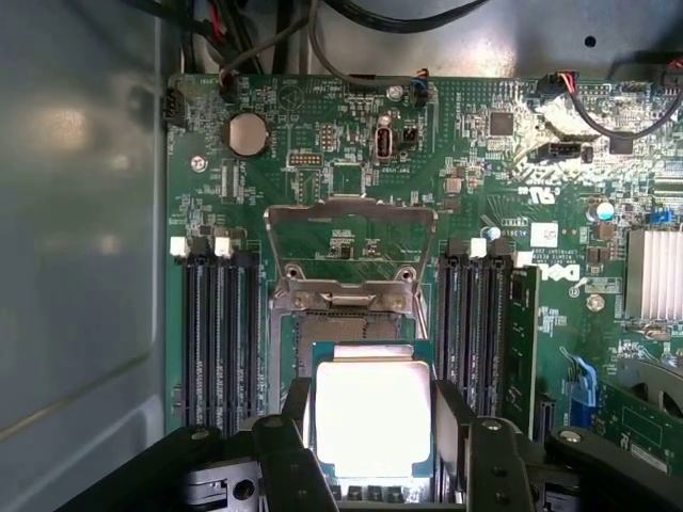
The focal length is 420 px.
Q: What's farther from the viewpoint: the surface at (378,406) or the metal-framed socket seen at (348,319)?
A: the metal-framed socket seen at (348,319)
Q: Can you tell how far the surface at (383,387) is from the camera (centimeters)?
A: 13.7 centimeters
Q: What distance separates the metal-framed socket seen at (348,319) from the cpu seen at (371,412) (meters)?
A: 0.070 meters
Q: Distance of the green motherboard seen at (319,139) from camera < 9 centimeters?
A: no
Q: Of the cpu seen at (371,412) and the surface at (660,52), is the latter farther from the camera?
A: yes
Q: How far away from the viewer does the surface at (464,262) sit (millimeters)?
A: 198 millimeters
